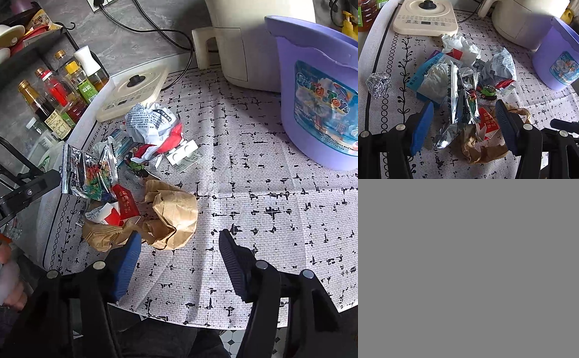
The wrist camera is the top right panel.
Estimate how far from the lens the cream air fryer at (x=529, y=4) is. Answer in a sentence.

The camera is 27.7 cm from the cream air fryer at (x=529, y=4).

The patterned tablecloth at (x=474, y=172) and point (x=498, y=65): distance? Tell me briefly.

Looks like 17.5 cm.

Next, the distance between the cream air fryer at (x=529, y=4) and point (x=489, y=109). Tell me briefly.

30.4 cm

does the patterned tablecloth at (x=474, y=172) exceed 32 cm in distance from the camera
Write 1 for yes and 0 for no.

0

At what distance from the camera does point (x=489, y=109) appear? Tell me briefly.

23.5 cm.

Estimate the distance from the camera to point (x=487, y=76). Answer in a sentence.

I'd estimate 22.5 cm.

Tell me: point (x=472, y=152) or point (x=498, y=65), which is nearer the camera? Answer in a sentence.

Point (x=472, y=152) is closer.

